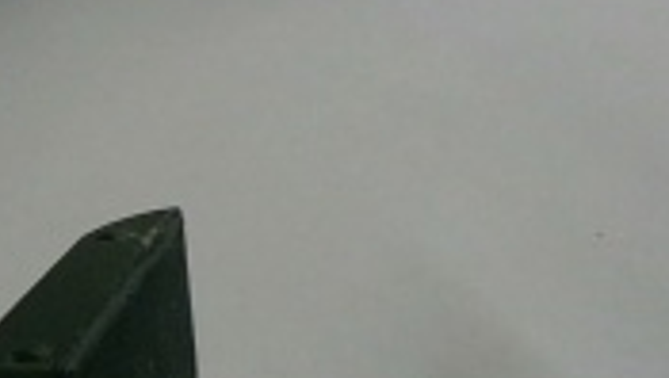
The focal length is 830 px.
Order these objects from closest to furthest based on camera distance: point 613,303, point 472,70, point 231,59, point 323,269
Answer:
1. point 613,303
2. point 323,269
3. point 472,70
4. point 231,59

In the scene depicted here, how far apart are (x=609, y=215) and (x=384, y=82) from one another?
71mm

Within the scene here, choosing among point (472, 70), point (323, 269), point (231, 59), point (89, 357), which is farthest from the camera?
point (231, 59)

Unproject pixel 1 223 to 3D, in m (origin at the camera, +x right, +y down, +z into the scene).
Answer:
(-0.084, 0.009, 0.216)

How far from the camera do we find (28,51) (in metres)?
0.26

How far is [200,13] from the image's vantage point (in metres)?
0.26

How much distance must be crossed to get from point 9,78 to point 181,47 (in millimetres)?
52

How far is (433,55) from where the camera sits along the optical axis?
223 mm

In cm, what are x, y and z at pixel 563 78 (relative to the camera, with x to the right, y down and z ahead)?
(5.8, -2.7, 20.8)

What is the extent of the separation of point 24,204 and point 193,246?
5.1 centimetres

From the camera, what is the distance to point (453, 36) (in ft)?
0.74

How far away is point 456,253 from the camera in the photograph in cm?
18.0

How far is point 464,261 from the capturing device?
0.18m

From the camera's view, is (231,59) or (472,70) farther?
(231,59)

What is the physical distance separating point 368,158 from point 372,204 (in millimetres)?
15

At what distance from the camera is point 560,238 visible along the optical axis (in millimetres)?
177

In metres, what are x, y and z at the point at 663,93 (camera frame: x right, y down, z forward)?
(0.079, -0.023, 0.198)

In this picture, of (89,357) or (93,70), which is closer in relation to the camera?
(89,357)

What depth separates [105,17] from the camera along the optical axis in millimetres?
264

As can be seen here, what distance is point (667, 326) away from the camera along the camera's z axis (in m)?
0.16

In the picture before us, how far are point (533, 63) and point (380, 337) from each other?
0.09 meters

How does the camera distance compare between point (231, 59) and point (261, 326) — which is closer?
point (261, 326)

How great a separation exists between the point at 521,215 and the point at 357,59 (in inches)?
2.76
